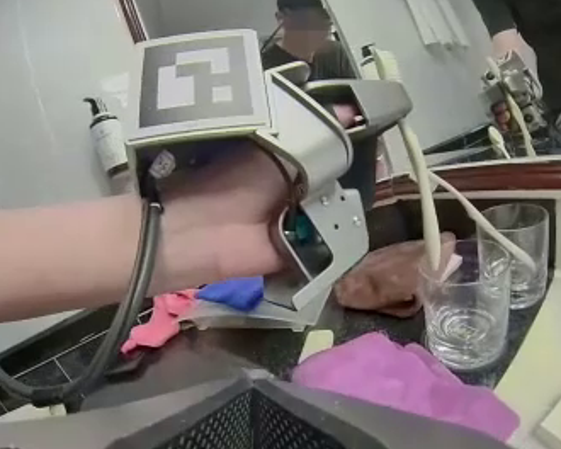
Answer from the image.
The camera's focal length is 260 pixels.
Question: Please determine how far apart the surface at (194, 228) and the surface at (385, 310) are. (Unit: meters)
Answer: 0.258 meters

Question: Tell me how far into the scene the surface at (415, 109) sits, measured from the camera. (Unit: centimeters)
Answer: 90.7 centimeters

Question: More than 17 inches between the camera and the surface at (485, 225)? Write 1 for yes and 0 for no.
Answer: 0

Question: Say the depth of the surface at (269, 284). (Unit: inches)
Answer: 6.2 inches

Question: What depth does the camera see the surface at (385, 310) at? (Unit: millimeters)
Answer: 291 millimeters

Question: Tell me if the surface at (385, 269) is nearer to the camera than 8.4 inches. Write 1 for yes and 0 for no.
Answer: 0

